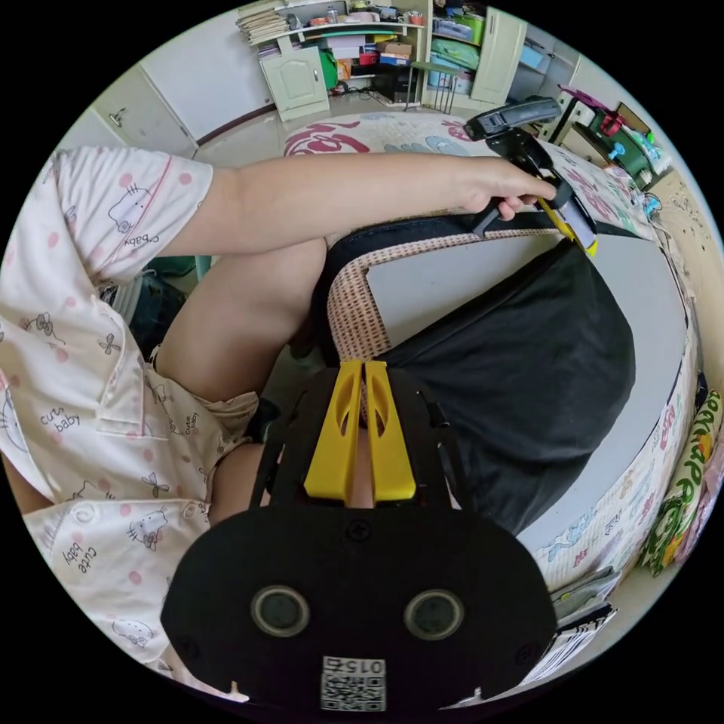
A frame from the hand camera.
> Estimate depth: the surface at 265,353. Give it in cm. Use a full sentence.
Relative to the camera, the surface at 265,353 sits at a depth of 33.4 centimetres.
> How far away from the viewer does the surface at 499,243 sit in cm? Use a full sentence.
From the lens, the surface at 499,243 is about 24.6 centimetres away.
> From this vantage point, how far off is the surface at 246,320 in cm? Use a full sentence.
The camera sees the surface at 246,320 at a depth of 29.1 centimetres.
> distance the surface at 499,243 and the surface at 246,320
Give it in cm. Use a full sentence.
In the real scene, the surface at 499,243 and the surface at 246,320 are separated by 40.0 centimetres, point to point.
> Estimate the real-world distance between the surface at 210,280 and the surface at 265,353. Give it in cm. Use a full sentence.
Measured in 3D, the distance from the surface at 210,280 to the surface at 265,353 is 15.1 centimetres.
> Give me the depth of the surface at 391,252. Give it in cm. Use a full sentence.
The distance from the camera to the surface at 391,252 is 26.5 centimetres.
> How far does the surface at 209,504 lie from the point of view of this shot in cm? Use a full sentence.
The surface at 209,504 appears at a camera distance of 21.0 centimetres.
